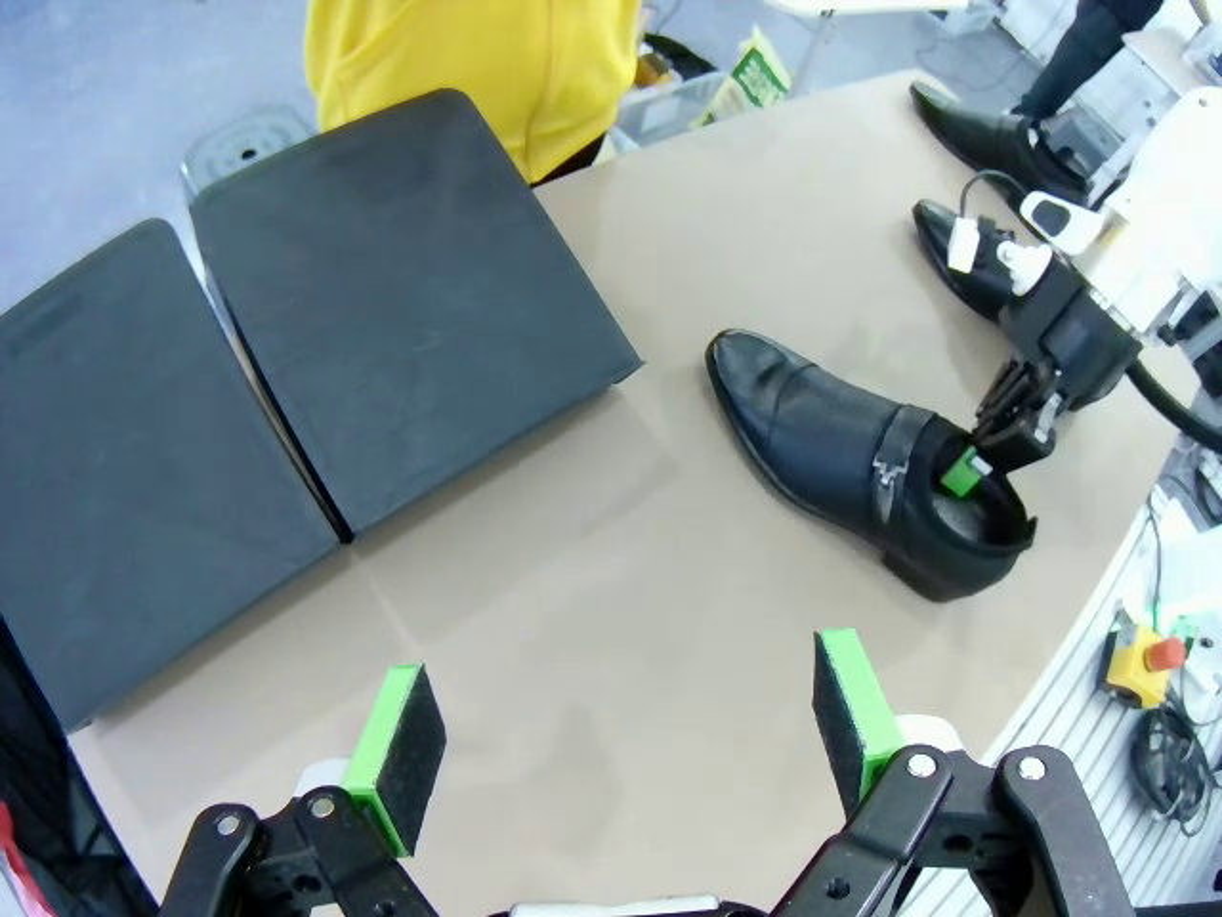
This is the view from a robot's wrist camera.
Q: open gripper how much for the shoe, in mm? Use a full sentence.
A: The real width of the shoe is roughly 99 millimeters.
Q: What's the range from the camera to the stand, in mm? Use a full sentence.
A: The depth of the stand is 404 millimeters.
Q: I'm wondering how far the stand seen at (400, 287) is from the shoe seen at (862, 459). (in mm) Use a full sentence.
A: Measured in 3D, the distance from the shoe to the stand is 320 millimeters.
Q: please estimate depth for the shoe
(in mm) Use a full sentence.
A: The distance between the lens and the shoe is 449 millimeters.
